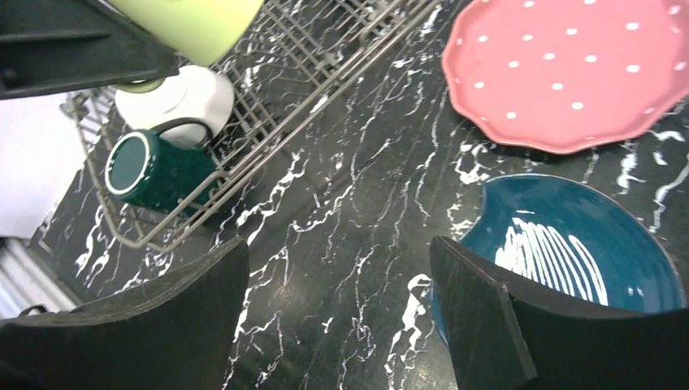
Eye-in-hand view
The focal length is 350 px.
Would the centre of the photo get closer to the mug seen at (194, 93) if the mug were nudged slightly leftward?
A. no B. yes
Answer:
A. no
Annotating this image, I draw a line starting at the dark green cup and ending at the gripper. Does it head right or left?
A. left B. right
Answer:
B. right
